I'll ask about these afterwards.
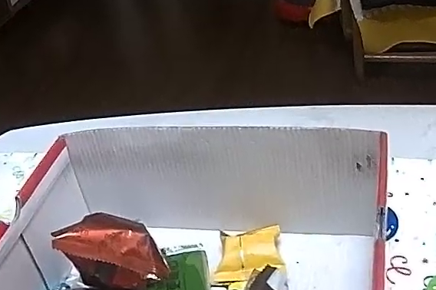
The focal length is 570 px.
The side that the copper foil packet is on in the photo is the left.
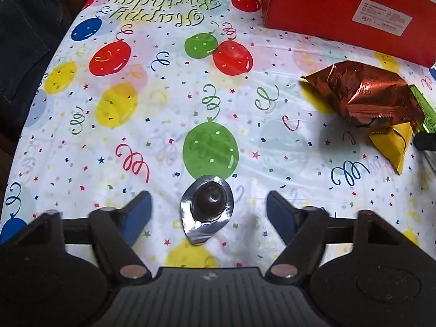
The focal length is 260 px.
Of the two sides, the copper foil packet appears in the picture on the right.
